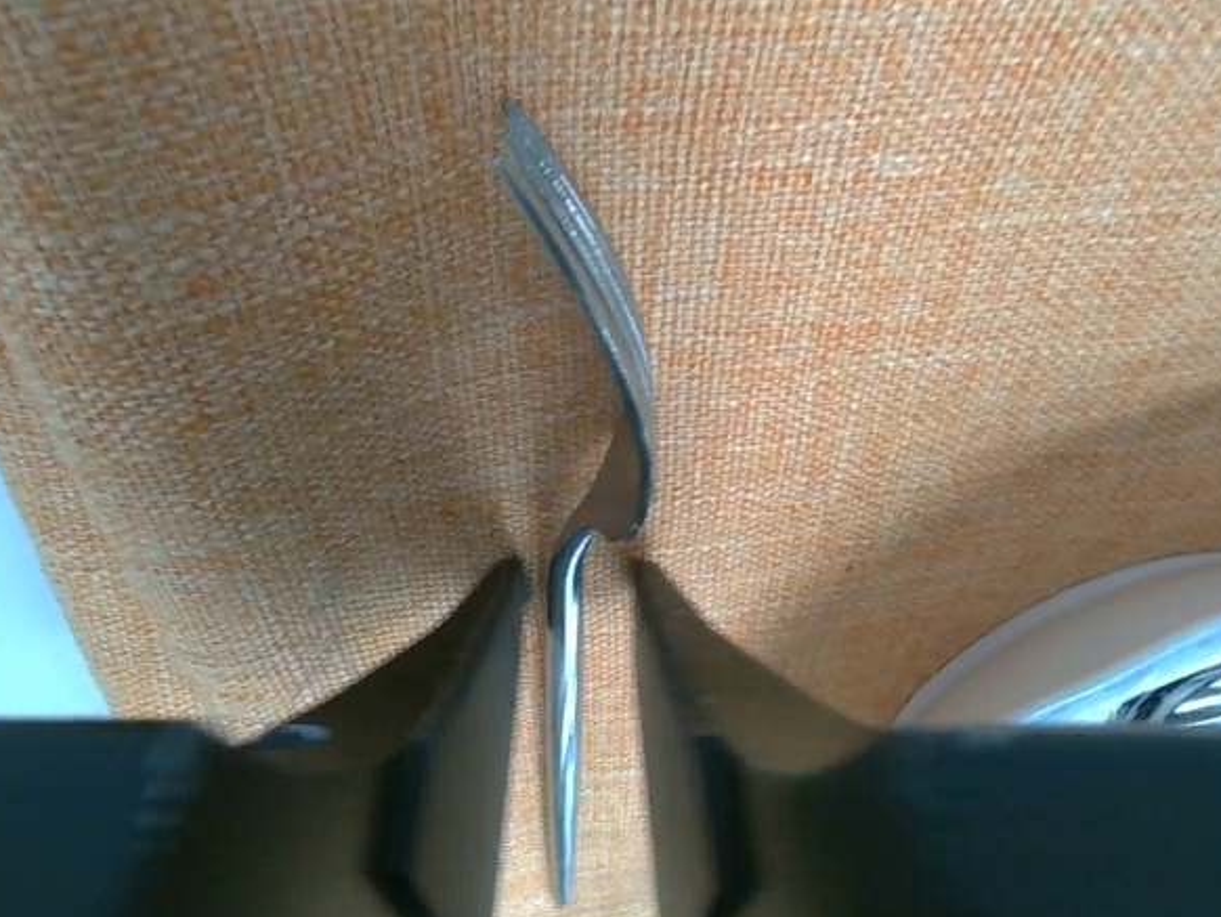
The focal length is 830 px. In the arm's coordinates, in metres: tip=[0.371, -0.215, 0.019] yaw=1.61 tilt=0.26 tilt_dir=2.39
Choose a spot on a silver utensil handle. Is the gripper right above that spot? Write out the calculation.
Silver utensil handle: at (565, 571)
Where the gripper would land: (573, 575)
Error right in the image ≈ -0.002 m
Error up in the image ≈ 0.004 m
Image right, in the arm's axes = (cos(yaw), sin(yaw)) = (cos(1.61), sin(1.61)) = (-0.039, 0.999)
Image up, in the arm's axes = (-sin(yaw), cos(yaw)) = (-0.999, -0.039)
Move = error right · image right + error up · image up = -0.002 · (-0.039, 0.999) + 0.004 · (-0.999, -0.039) = (-0.004, -0.002) m
New position = tip + move = (0.371, -0.215) + (-0.004, -0.002) = (0.367, -0.217) m
Length of the move = √((-0.004)² + (-0.002)²) = 0.004 m
Lined up (within 0.02 m)? 0.004 < 0.02, so yes
